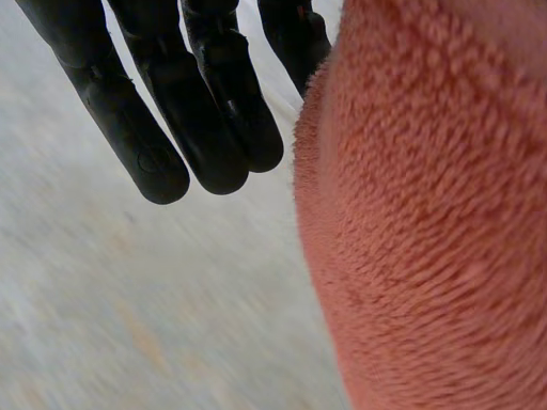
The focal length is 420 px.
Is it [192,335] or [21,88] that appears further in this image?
[21,88]

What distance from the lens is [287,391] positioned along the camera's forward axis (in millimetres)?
481

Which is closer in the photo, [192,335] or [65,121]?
[192,335]

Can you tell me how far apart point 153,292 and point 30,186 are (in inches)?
10.10

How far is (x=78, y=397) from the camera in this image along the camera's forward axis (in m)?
0.502

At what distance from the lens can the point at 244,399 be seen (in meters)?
0.483

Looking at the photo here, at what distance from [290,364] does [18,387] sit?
336mm

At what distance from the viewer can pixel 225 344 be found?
0.506 meters

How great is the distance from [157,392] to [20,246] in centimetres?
28.3

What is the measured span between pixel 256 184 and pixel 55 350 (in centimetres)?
33.4

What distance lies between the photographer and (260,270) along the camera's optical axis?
0.535 metres

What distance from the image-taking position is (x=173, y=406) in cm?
48.8

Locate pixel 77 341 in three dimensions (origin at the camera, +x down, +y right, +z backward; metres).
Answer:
(0.171, -0.247, -0.525)

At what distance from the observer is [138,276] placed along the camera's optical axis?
0.548m

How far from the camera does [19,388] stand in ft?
1.682

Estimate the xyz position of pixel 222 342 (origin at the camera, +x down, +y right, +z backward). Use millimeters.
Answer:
(166, -61, -508)

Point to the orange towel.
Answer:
[463, 259]
